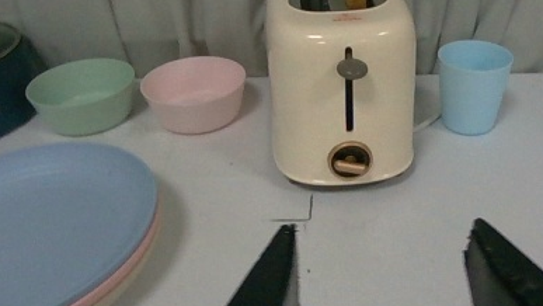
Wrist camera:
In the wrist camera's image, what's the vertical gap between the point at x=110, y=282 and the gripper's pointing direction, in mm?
223 mm down
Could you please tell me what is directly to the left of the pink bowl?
A green bowl.
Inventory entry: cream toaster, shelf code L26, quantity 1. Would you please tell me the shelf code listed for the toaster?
The shelf code listed for the toaster is L26.
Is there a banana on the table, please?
No, there is no banana in view on the table.
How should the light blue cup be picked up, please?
Grip it gently around its sides and keep it upright as you lift.
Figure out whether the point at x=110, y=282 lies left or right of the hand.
left
